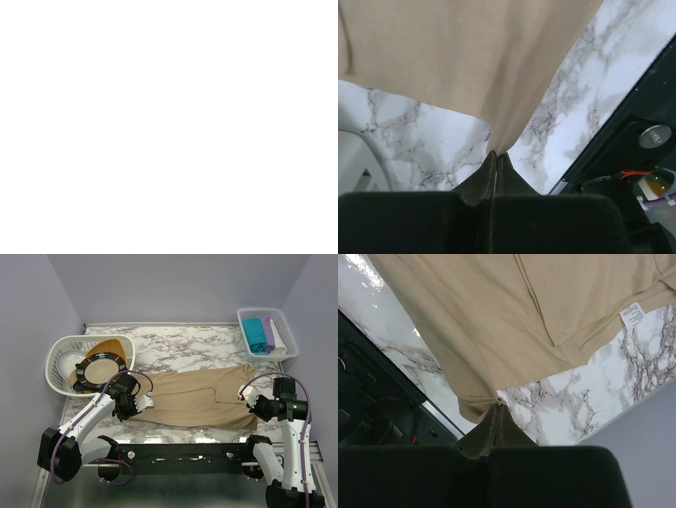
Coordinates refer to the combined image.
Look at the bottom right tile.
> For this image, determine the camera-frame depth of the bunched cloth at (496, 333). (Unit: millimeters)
260 mm.
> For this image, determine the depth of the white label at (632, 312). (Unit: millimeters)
289 mm.
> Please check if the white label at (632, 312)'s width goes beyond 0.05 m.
Nope.
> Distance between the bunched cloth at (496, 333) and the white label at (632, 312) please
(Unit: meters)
0.196 m.
